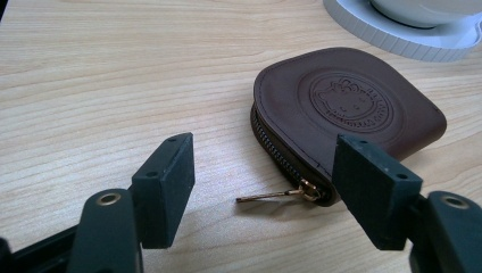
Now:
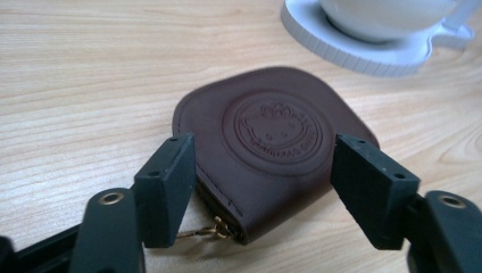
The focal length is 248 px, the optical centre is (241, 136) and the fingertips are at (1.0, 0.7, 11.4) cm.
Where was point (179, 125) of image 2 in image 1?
[260, 97]
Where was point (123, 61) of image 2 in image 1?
[186, 44]
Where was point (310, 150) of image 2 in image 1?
[384, 122]
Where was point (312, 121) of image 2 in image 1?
[380, 96]
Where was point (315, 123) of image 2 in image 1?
[384, 98]
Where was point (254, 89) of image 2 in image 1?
[321, 67]
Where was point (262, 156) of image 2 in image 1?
[340, 125]
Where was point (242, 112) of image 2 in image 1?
[314, 86]
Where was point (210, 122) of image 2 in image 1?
[287, 95]
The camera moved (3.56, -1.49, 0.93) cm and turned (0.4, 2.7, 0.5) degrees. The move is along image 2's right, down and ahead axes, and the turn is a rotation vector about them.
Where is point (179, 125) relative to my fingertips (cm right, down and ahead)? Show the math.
Match in image 1: (260, 97)
Lens distortion: small
Without the rotation = (260, 97) rotated by (-0.4, -2.7, -0.5) degrees = (248, 99)
Parallax in x = 248 − 179 = 69 px
Pixels from centre = 248 − 241 = 7 px
Depth = (focal length × move right − pixels from centre × move ahead) ÷ parallax = (248 × 3.56 − 7 × 0.93) ÷ 69 = (882.88 − 6.51) ÷ 69 = 876.37 ÷ 69 = 12.7 cm
Right of the camera = (x − centre x) × depth ÷ focal length = (179 − 241) × 12.7 ÷ 248 = -3.2 cm
Down from the camera = (y − centre y) × depth ÷ focal length = (125 − 136) × 12.7 ÷ 248 = -0.6 cm
From the fingertips = (right, down, depth) − fingertips = (-3.2, -0.6, 12.7) − (1.0, 0.7, 11.4) = (-4.2, -1.3, 1.3) cm
Between the fingers? no
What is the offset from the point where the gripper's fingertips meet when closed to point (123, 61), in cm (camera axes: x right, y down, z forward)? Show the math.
Match in image 1: (186, 44)
Lens distortion: small
Without the rotation = (186, 44) rotated by (-0.4, -2.7, -0.5) degrees = (173, 45)
Parallax in x = 173 − 123 = 50 px
Pixels from centre = 173 − 241 = -68 px
Depth = (focal length × move right − pixels from centre × move ahead) ÷ parallax = (248 × 3.56 − (-68) × 0.93) ÷ 50 = (882.88 − (-63.24)) ÷ 50 = 946.12 ÷ 50 = 18.9 cm
Right of the camera = (x − centre x) × depth ÷ focal length = (123 − 241) × 18.9 ÷ 248 = -9.0 cm
Down from the camera = (y − centre y) × depth ÷ focal length = (61 − 136) × 18.9 ÷ 248 = -5.7 cm
From the fingertips = (right, down, depth) − fingertips = (-9.0, -5.7, 18.9) − (1.0, 0.7, 11.4) = (-10.0, -6.4, 7.5) cm
Between the fingers? no
